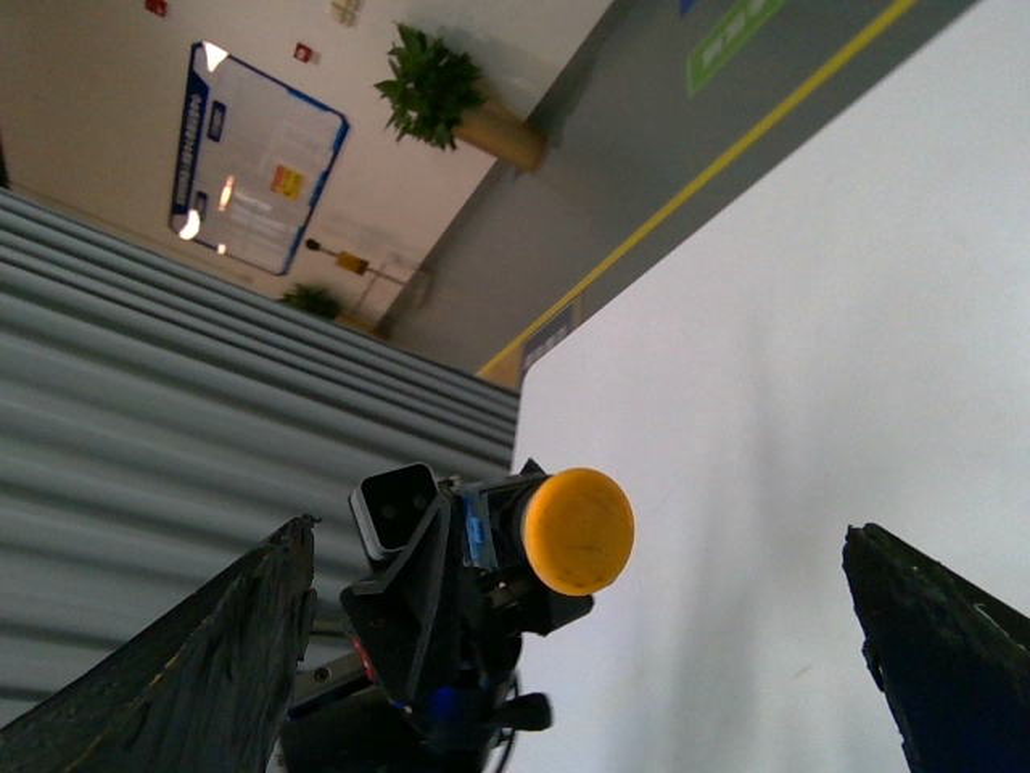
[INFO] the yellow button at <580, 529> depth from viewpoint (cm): 16.7
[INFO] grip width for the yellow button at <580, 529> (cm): 3.1
